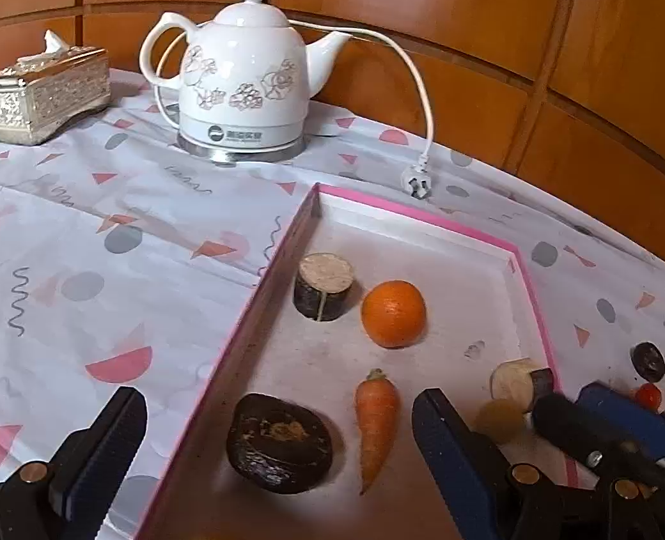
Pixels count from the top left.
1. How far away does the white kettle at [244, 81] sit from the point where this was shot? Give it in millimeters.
343
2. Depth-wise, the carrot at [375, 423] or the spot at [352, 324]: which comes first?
carrot at [375, 423]
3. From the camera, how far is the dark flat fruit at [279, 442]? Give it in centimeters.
14.2
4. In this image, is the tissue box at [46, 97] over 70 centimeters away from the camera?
no
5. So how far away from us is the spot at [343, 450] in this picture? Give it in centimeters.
17.4
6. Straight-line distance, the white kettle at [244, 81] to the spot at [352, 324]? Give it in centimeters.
25.8
